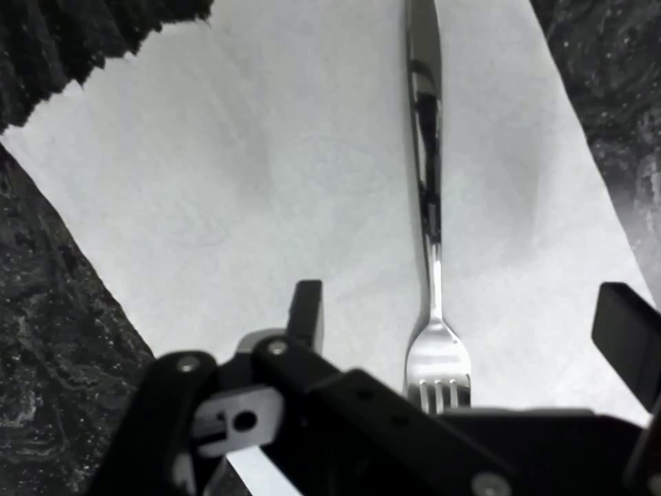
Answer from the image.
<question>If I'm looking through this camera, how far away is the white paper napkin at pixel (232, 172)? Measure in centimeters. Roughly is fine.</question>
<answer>around 20 cm</answer>
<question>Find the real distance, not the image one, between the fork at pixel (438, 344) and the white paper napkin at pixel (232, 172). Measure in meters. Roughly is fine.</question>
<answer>around 0.11 m</answer>
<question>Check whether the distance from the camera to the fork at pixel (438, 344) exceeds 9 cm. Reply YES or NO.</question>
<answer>YES</answer>
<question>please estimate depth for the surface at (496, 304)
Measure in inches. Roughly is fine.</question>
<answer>around 8 in</answer>
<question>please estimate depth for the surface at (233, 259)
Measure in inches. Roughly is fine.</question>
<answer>around 8 in</answer>
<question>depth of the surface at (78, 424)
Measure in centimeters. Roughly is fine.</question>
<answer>around 24 cm</answer>
